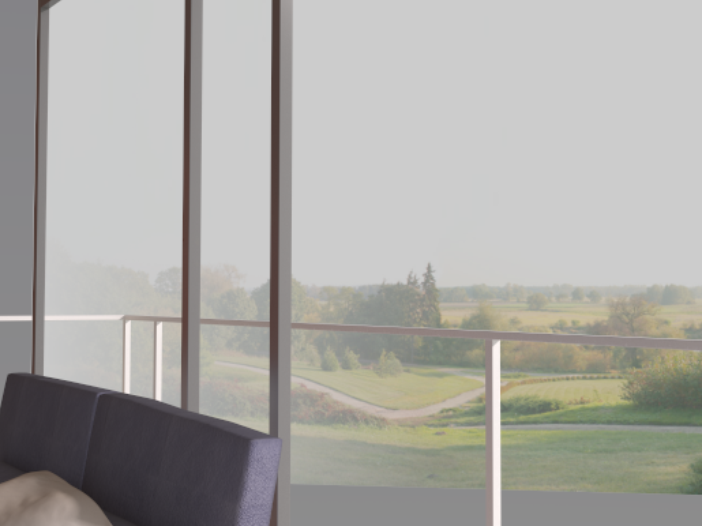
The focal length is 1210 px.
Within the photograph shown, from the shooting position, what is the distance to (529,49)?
22164 mm

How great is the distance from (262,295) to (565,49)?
724 centimetres

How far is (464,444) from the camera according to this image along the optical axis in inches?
873

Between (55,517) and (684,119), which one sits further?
(684,119)

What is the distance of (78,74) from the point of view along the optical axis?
929 inches

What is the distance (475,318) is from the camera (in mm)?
22205

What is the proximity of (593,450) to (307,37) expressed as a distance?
30.5 ft

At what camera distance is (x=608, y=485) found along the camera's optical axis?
855 inches

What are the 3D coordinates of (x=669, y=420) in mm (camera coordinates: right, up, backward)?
(5683, -2801, -21573)

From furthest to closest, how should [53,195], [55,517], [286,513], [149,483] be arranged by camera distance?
[53,195] → [286,513] → [149,483] → [55,517]

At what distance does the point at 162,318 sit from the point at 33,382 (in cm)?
240

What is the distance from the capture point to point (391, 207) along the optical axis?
886 inches

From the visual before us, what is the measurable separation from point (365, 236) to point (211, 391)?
13.6 feet

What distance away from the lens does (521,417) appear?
72.2ft

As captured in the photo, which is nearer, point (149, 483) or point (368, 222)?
point (149, 483)

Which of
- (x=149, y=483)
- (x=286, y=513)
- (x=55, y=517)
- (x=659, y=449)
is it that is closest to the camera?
(x=55, y=517)

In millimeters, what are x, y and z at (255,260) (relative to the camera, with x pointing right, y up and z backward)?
(-1806, 42, -22913)

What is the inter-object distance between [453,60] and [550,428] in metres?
6.99

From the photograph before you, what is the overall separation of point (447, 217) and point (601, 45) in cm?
421

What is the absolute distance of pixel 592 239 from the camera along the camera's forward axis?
21.9m

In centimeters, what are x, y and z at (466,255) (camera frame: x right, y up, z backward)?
(214, 14, -2226)

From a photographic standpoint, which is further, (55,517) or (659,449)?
(659,449)

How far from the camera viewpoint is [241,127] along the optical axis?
23.0m
